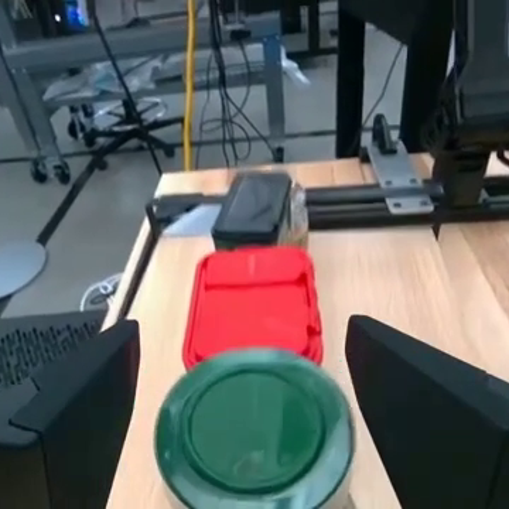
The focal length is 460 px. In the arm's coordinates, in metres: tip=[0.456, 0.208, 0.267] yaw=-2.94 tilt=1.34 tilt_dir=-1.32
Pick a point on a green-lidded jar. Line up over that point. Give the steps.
Green-lidded jar: at (255, 433)
Going straight down, the gripper lands at: (253, 359)
Error right in the picture ≈ -0.001 m
Error up in the picture ≈ -0.016 m
Picture right, in the arm's axes = (cos(yaw), sin(yaw)) = (cos(-2.94), sin(-2.94)) = (-0.980, -0.200)
Picture up, in the arm's axes = (-sin(yaw), cos(yaw)) = (0.200, -0.980)
Move = error right · picture right + error up · picture up = -0.001 · (-0.980, -0.200) + (-0.016) · (0.200, -0.980) = (-0.002, 0.016) m
Target = tip + move = (0.456, 0.208) + (-0.002, 0.016) = (0.454, 0.224) m
Length of the move = √((-0.002)² + 0.016²) = 0.016 m
Lined up before the move (within 0.02 m)? 0.016 < 0.02, so yes
